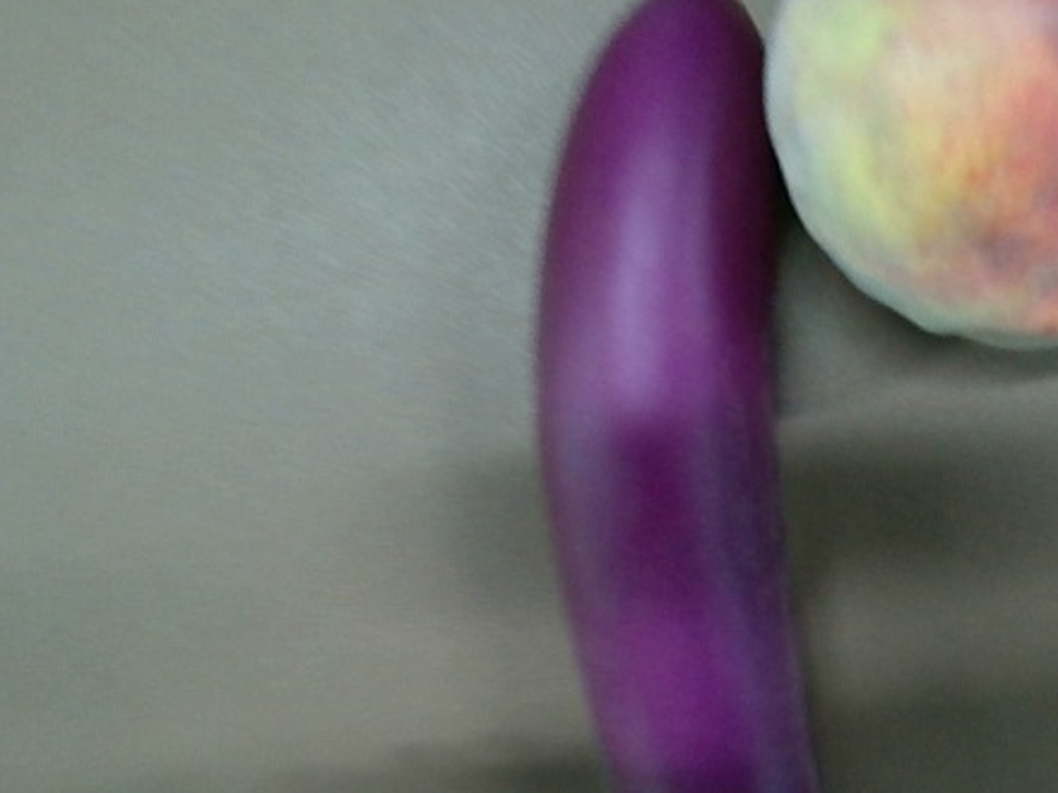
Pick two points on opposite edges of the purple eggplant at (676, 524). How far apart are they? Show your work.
Actual size ≈ 3.9 cm
Endpoints: (553, 535), (781, 516)
Size in pixels = √((781 - 553)² + (535 - 516)²) = 229 px
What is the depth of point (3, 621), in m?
0.195
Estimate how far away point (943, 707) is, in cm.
18.6
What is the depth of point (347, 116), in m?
0.175
